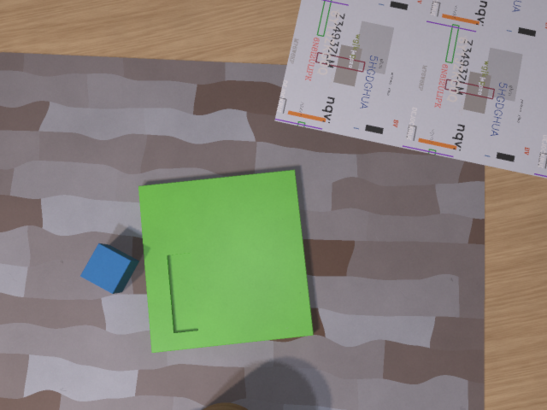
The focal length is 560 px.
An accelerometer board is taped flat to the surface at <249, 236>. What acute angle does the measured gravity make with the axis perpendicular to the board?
0°.
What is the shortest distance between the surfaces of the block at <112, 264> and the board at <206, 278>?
0.6 cm.
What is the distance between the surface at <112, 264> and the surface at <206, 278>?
7.8 cm.
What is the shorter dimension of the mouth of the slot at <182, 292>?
2.1 cm.
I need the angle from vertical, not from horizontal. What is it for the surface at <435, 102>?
90°.
